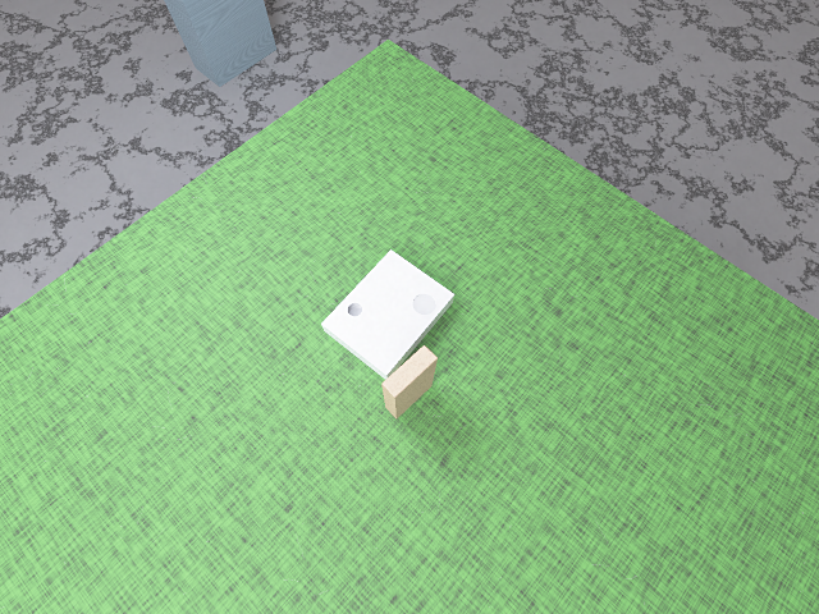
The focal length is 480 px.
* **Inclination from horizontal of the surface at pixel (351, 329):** 0°
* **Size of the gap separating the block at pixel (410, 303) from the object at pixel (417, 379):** 2.6cm
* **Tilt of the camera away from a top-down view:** 24°
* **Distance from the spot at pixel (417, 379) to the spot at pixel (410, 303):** 16.2cm
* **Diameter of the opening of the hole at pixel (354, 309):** 2.2cm
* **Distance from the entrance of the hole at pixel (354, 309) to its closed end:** 1.7cm
